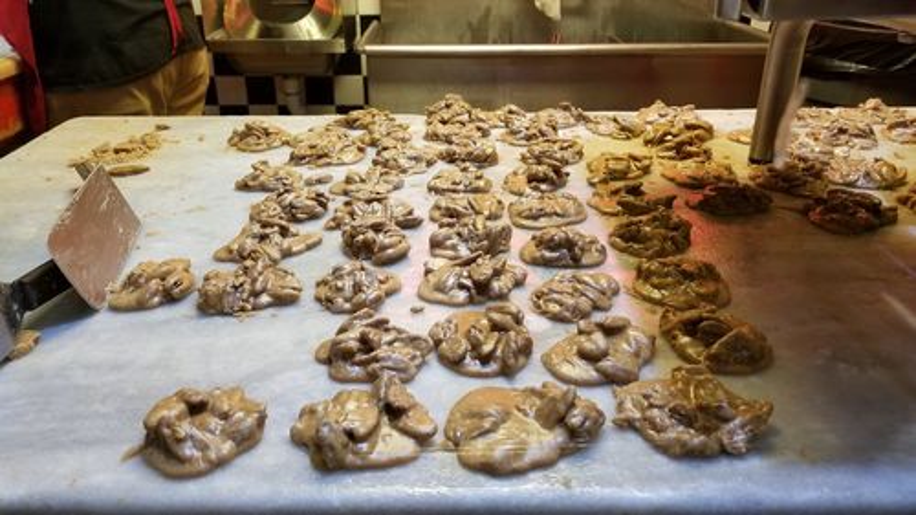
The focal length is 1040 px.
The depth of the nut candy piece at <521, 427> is 66cm.
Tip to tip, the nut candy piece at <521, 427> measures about 10cm.
